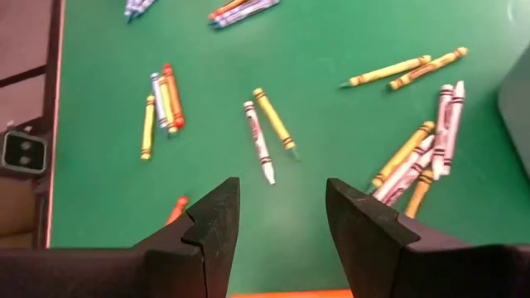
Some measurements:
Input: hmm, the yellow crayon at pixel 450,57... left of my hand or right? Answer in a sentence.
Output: To grasp the yellow crayon at pixel 450,57, the jaws have to slide right.
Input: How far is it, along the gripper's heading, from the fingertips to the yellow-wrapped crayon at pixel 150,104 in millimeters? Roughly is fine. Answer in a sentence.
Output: The fingertips would draw even with the yellow-wrapped crayon at pixel 150,104 after a forward move of 218 millimeters.
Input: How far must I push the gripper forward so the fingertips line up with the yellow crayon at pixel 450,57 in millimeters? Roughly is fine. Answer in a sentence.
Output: The axial distance from the jaws to the yellow crayon at pixel 450,57 is 175 millimeters.
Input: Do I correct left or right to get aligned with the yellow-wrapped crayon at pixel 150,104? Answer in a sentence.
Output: Horizontally, the yellow-wrapped crayon at pixel 150,104 is offset from the gripper to the left.
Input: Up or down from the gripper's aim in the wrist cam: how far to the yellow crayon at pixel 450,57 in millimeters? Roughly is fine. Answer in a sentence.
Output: In the wrist view, the vertical jog that puts the tool tip in line with the yellow crayon at pixel 450,57 is 46 millimeters up.
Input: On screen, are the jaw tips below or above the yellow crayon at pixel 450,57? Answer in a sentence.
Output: The jaw tips appear below the yellow crayon at pixel 450,57 in the photo.
